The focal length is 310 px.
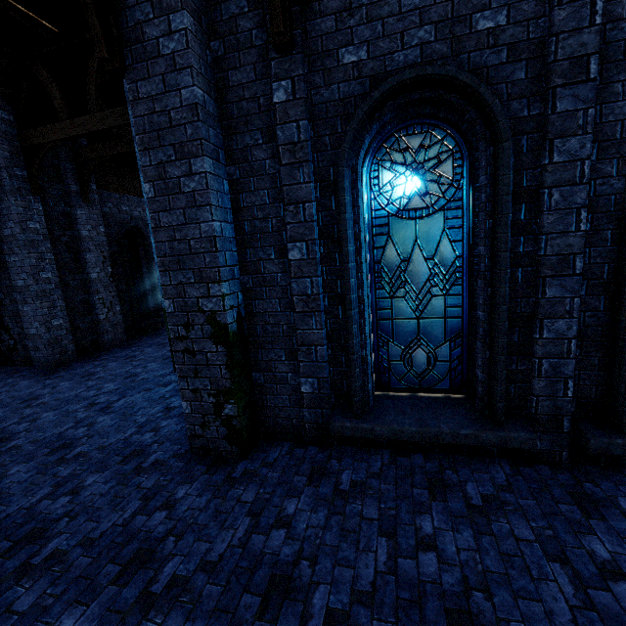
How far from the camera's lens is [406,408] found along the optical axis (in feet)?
14.4

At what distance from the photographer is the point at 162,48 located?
3695 millimetres

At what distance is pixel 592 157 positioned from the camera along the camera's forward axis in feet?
10.8

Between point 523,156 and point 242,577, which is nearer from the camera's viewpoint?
point 242,577

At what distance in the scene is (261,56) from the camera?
12.8 feet

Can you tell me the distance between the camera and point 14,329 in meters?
10.3

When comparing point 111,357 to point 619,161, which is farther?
point 111,357

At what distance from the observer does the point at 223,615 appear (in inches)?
103

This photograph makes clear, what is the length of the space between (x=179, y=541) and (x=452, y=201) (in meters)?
5.11

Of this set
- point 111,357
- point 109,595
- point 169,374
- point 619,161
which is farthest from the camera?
point 111,357

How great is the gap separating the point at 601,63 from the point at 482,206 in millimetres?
1652

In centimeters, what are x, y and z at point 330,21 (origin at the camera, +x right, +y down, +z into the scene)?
(20, -340, 365)

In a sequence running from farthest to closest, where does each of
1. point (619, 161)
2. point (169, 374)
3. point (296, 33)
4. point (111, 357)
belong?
point (111, 357)
point (169, 374)
point (296, 33)
point (619, 161)

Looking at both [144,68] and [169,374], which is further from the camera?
[169,374]

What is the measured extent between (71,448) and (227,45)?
21.5 feet

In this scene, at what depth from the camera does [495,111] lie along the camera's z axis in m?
3.21

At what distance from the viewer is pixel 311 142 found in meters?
3.97

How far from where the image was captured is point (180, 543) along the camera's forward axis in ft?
10.9

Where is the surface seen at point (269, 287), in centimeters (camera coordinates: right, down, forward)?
(-63, -37, 451)

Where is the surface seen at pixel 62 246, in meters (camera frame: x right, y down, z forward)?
(-8.37, -2.20, 10.45)

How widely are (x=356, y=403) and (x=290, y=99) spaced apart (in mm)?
3979

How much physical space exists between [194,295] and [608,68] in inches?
205

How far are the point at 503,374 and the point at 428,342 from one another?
1.03 meters
